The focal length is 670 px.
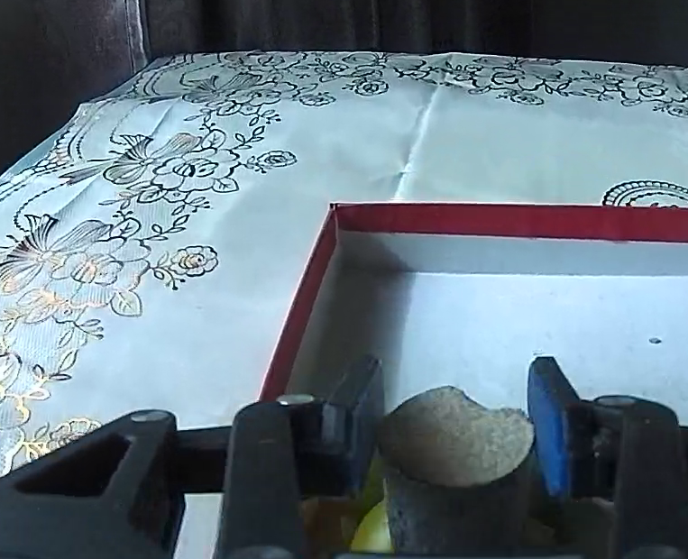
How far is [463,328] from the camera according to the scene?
0.273 m

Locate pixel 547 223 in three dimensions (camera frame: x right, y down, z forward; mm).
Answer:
(90, -25, 287)

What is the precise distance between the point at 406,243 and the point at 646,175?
0.577 feet

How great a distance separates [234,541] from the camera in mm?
72

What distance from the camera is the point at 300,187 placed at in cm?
38.7

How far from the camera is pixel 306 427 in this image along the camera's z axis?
10.7 centimetres

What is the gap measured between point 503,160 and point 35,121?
579mm

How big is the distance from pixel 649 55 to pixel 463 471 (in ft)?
3.879

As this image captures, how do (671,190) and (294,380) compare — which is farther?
(671,190)

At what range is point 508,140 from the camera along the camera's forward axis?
1.372 ft

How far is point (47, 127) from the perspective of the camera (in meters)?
0.725

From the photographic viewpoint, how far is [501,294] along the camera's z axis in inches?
11.29

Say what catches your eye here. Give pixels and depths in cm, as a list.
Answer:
- red-rimmed white tray [657,228]: 27.9 cm

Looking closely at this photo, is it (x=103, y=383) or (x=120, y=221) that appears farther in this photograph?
(x=120, y=221)

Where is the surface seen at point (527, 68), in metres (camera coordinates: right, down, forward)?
(0.151, -0.177, 0.530)

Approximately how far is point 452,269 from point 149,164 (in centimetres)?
23.2

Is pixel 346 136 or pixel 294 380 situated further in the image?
pixel 346 136

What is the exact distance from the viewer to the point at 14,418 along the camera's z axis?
251 mm
